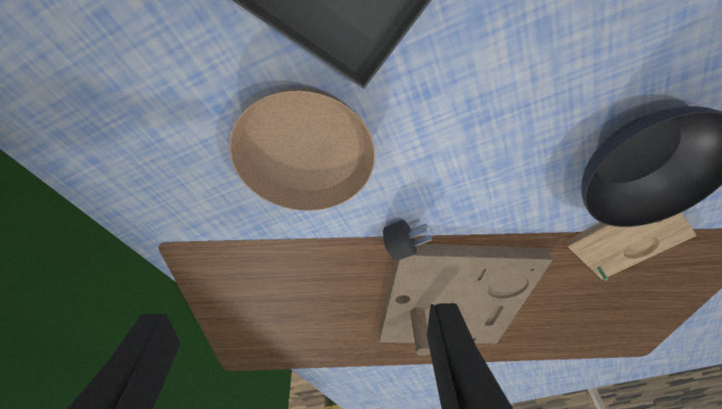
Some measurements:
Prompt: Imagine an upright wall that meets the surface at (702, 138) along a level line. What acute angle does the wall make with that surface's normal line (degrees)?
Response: 42 deg

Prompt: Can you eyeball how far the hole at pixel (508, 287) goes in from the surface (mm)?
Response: 4 mm

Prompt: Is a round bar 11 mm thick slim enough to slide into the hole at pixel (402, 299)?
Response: yes

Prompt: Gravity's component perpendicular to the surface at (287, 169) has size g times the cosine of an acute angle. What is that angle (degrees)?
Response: 0 deg

